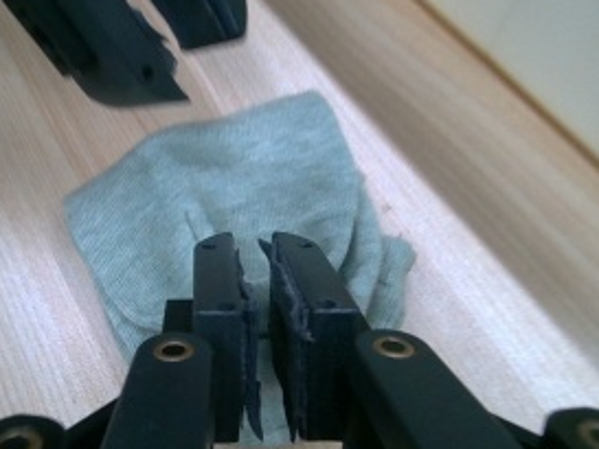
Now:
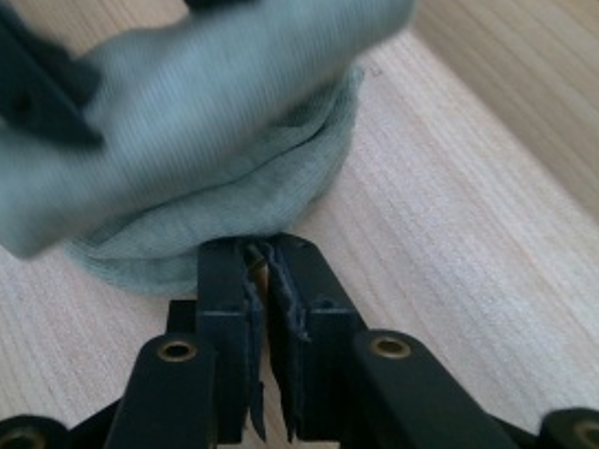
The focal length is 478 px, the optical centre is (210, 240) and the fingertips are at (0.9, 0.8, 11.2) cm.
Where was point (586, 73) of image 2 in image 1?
[568, 215]
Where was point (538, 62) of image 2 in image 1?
[526, 204]
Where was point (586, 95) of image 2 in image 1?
[568, 235]
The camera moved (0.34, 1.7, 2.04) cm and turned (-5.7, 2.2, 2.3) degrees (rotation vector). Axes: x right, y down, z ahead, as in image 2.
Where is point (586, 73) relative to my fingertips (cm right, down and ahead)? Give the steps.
In image 1: (568, 215)
Lens distortion: small
With the camera's turn undone = (568, 215) rotated by (5.7, -2.2, -2.3) degrees = (542, 154)
Disparity in y = 154 - 73 = 81 px
Pixels from centre = 154 - 240 = -86 px
Depth = (focal length · move down - pixels from centre · move ahead) / disparity = (478 · 1.7 - (-86) · 2.04) / 81 = (812.6 - (-175.44)) / 81 = 988.04 / 81 = 12.2 cm
Right of the camera = (x - centre x) · depth / focal length = (586 - 210) · 12.2 / 478 = 9.6 cm
Down from the camera = (y - centre y) · depth / focal length = (73 - 240) · 12.2 / 478 = -4.3 cm
From the fingertips = (right, down, depth) - fingertips = (9.6, -4.3, 12.2) - (0.9, 0.8, 11.2) = (8.7, -5.1, 1.0) cm
Between the fingers? no
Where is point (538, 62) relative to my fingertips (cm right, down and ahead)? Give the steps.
In image 1: (526, 204)
Lens distortion: small
With the camera's turn undone = (526, 204) rotated by (5.7, -2.2, -2.3) degrees = (502, 145)
Disparity in y = 145 - 62 = 83 px
Pixels from centre = 145 - 240 = -95 px
Depth = (focal length · move down - pixels from centre · move ahead) / disparity = (478 · 1.7 - (-95) · 2.04) / 83 = (812.6 - (-193.8)) / 83 = 1006.4 / 83 = 12.1 cm
Right of the camera = (x - centre x) · depth / focal length = (538 - 210) · 12.1 / 478 = 8.3 cm
Down from the camera = (y - centre y) · depth / focal length = (62 - 240) · 12.1 / 478 = -4.5 cm
From the fingertips = (right, down, depth) - fingertips = (8.3, -4.5, 12.1) - (0.9, 0.8, 11.2) = (7.4, -5.3, 0.9) cm
Between the fingers? no
